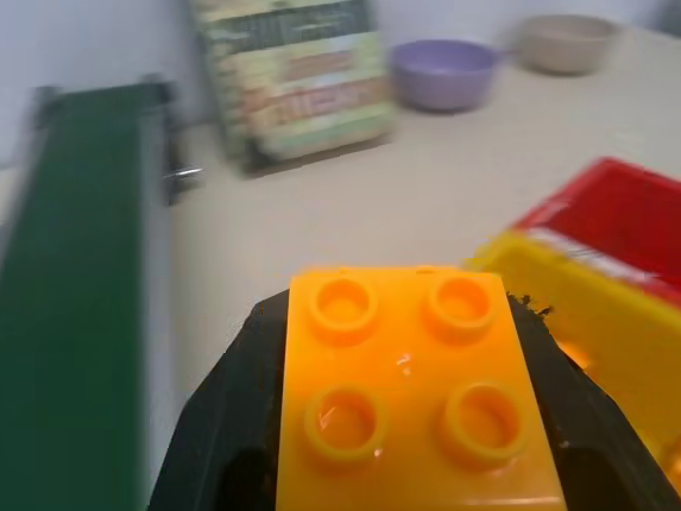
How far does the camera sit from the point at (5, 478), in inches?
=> ~7 inches
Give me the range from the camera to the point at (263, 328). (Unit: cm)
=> ~8 centimetres
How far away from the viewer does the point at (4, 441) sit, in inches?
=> ~7 inches
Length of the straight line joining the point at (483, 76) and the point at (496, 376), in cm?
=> ~54 centimetres
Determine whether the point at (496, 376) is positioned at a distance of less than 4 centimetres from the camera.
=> no
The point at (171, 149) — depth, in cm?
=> ~45 centimetres
